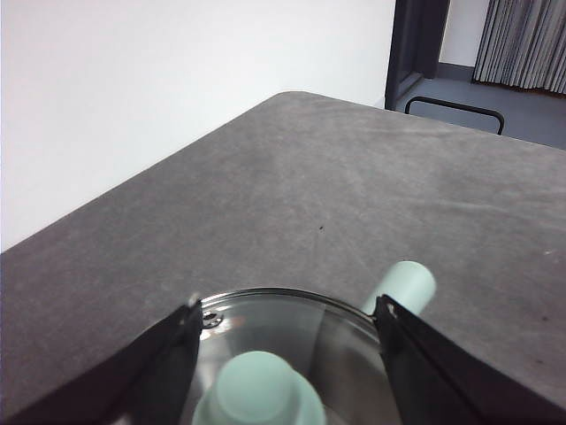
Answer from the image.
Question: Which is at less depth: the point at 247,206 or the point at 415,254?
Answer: point at 415,254

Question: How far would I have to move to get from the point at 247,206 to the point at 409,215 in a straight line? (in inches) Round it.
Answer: 8

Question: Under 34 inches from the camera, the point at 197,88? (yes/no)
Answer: Yes.

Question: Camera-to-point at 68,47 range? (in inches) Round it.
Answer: 18

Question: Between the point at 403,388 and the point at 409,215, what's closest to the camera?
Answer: point at 403,388

